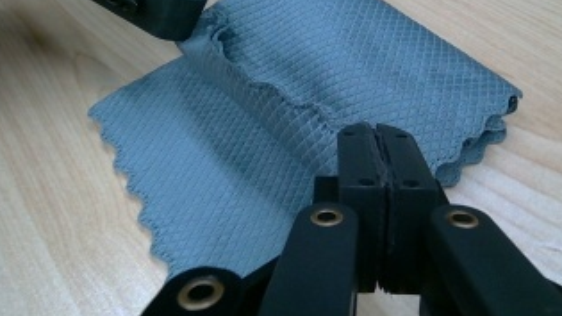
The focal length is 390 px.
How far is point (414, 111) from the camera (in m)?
0.122
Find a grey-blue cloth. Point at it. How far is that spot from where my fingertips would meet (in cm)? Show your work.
Where the fingertips would meet: at (370, 167), depth ≈ 11.2 cm
Grey-blue cloth: at (307, 59), depth ≈ 13.6 cm
Forward = object depth - fingertip depth = 13.6 - 11.2 = 2.4 cm
Right of the fingertips ≈ -2.0 cm
Down from the fingertips ≈ -3.6 cm
Total distance = √(forward² + right² + down²) = √(2.4² + (-2.0)² + (-3.6)²) = 4.8 cm
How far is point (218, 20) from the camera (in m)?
0.148
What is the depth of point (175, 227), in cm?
12.0
